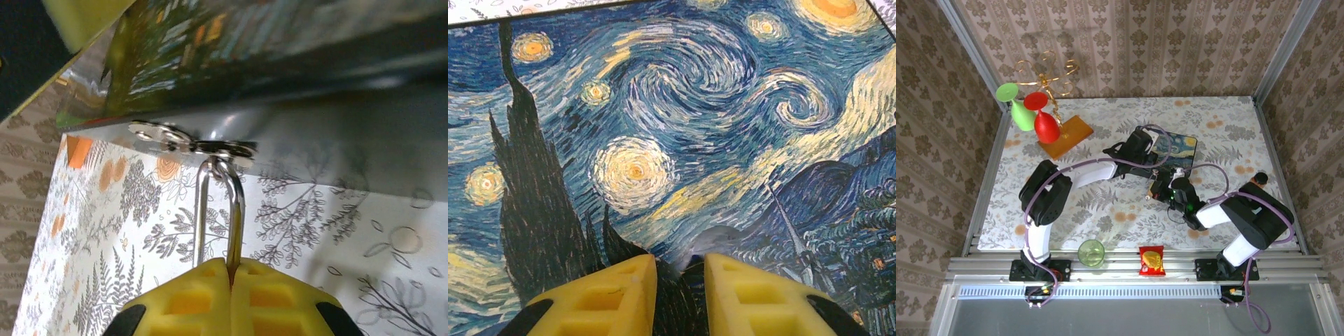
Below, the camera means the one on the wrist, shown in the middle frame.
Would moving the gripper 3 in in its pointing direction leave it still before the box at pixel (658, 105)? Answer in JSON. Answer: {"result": false}
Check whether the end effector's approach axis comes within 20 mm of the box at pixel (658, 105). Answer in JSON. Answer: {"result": false}
